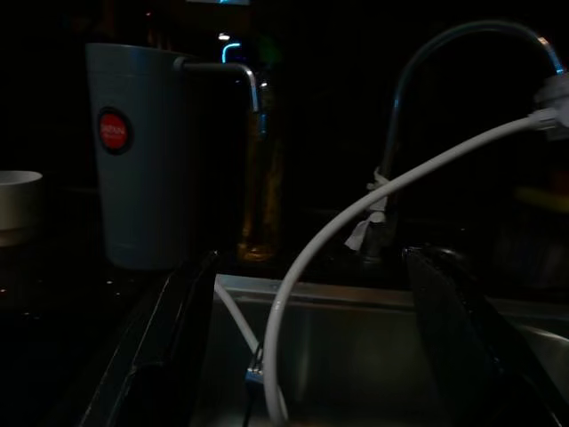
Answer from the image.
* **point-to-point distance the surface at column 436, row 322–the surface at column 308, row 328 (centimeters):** 38
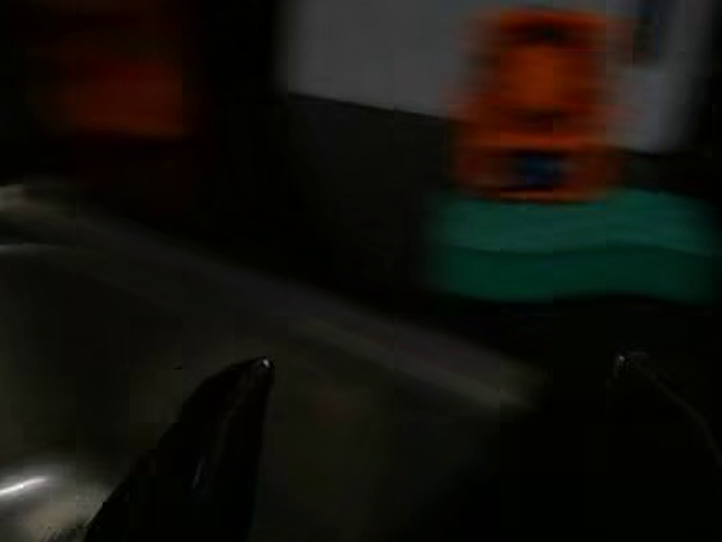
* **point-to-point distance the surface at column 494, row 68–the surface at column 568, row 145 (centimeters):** 5
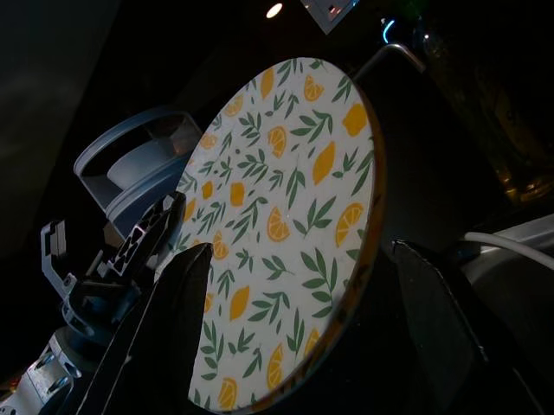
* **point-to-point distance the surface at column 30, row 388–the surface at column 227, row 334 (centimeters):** 17
